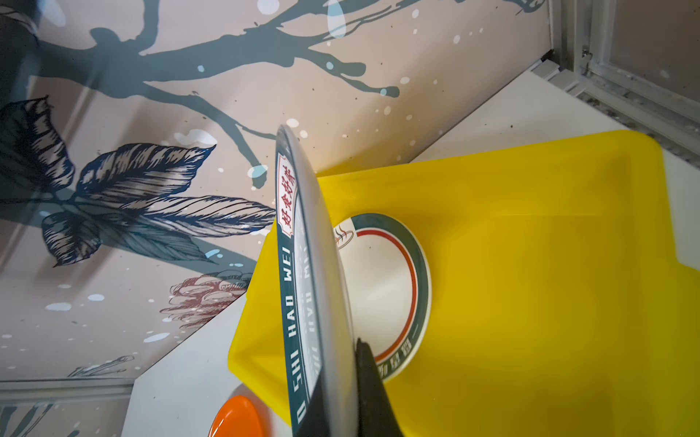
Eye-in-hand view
whats closer to the camera the point at (172,214) or the point at (249,109)
Options: the point at (172,214) | the point at (249,109)
the point at (249,109)

whats closer to the camera the point at (144,144) or the point at (464,307)
Options: the point at (464,307) | the point at (144,144)
the point at (464,307)

whats closer to the camera the point at (113,161) or the point at (360,415)
Options: the point at (360,415) | the point at (113,161)
the point at (360,415)

Distance of the point at (392,54) from the lens?
Options: 14.3 centimetres | 28.2 centimetres
28.2 centimetres

So how far is the point at (464,307) from the point at (392,54)?
Options: 40.8 centimetres | 27.0 centimetres | 11.8 centimetres | 17.9 centimetres
27.0 centimetres

Say how far the point at (113,161) is from the point at (172,214).
Options: 15.0 centimetres | 9.6 centimetres | 3.9 centimetres | 6.1 centimetres
9.6 centimetres

need distance the point at (144,144) to the point at (360,415)
Options: 35.8 centimetres | 22.4 centimetres | 14.0 centimetres | 57.3 centimetres
35.8 centimetres

